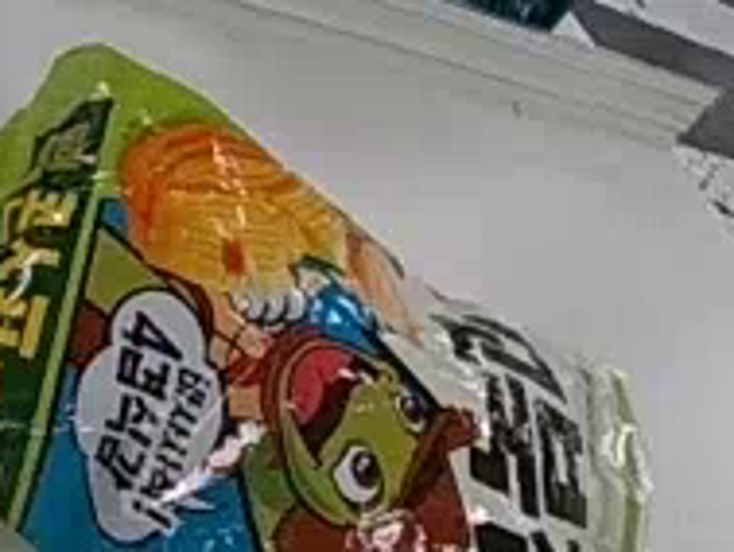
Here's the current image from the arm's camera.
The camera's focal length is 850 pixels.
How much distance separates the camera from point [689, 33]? 148.2 inches
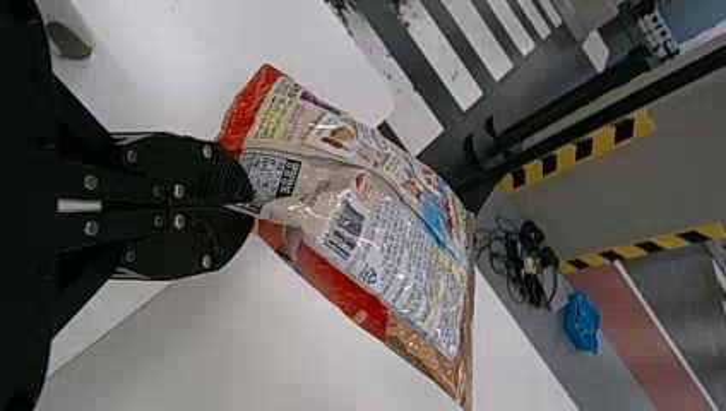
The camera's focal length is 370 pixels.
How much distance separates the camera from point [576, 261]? 86.6 inches
